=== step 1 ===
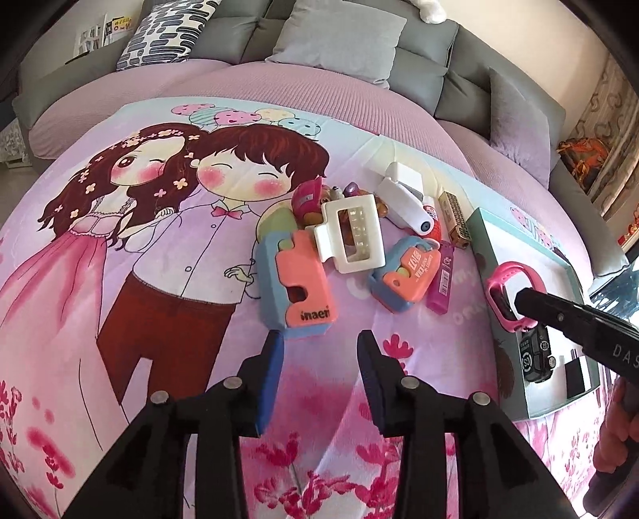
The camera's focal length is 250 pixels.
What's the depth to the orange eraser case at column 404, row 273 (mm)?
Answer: 171 millimeters
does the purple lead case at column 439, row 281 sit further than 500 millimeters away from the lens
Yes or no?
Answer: no
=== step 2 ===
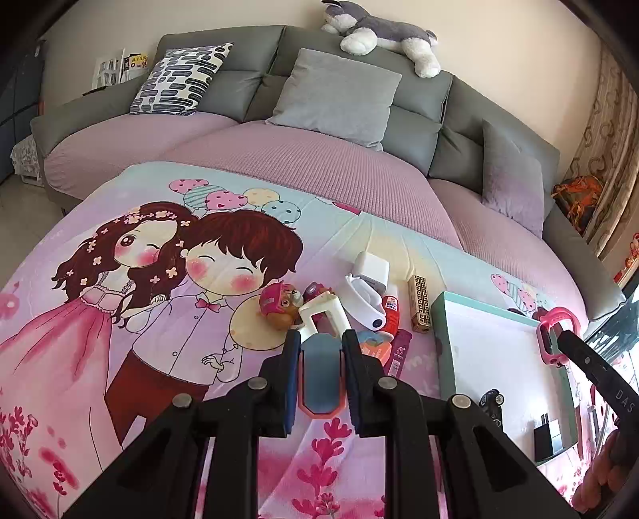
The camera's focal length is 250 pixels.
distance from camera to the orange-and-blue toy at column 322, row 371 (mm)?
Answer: 108 millimeters
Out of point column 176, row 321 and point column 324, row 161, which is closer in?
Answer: point column 176, row 321
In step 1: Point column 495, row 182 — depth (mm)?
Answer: 456 millimeters
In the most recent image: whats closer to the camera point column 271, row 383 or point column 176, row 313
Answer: point column 271, row 383
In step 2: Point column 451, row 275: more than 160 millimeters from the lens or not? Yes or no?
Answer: yes
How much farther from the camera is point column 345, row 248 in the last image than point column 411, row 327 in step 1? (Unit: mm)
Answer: 159 millimeters
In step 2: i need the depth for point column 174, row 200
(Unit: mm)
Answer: 303 millimeters
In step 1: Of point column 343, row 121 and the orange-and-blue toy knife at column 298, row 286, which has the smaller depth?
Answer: the orange-and-blue toy knife at column 298, row 286
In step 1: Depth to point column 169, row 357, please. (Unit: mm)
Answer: 115 millimeters
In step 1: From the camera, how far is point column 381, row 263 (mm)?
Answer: 166 millimeters
